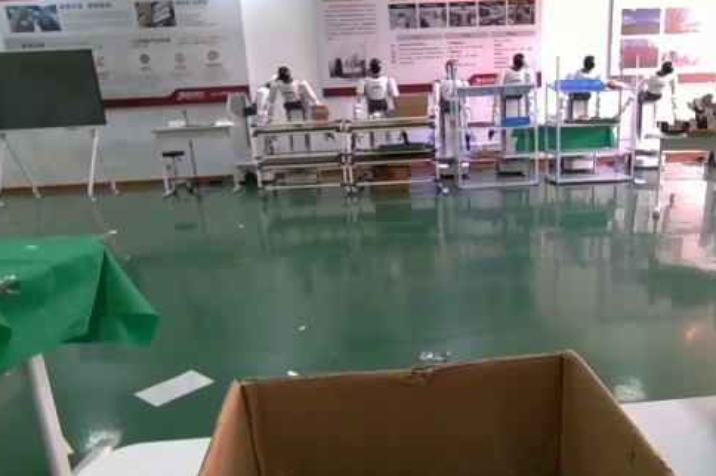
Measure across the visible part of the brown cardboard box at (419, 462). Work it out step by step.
Real span ≈ 24.6 cm
Edges: (204, 461), (665, 465)
Span in the image = √((665 − 204)² + (465 − 461)²) = 461 px
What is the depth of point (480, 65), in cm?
660.9
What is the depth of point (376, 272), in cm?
379.7
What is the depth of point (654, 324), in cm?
278.8
